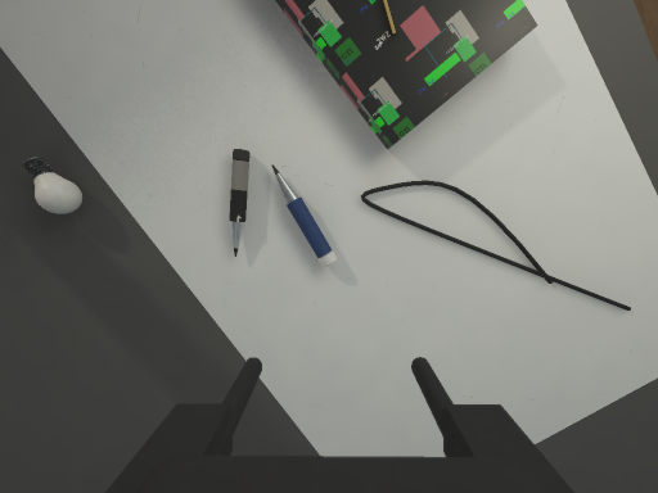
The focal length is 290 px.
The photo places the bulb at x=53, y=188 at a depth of 22cm.
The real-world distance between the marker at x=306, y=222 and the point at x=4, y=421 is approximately 35cm.
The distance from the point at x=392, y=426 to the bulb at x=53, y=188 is 35cm.
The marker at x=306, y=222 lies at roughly 23cm from the camera.
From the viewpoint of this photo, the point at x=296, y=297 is 26cm away.
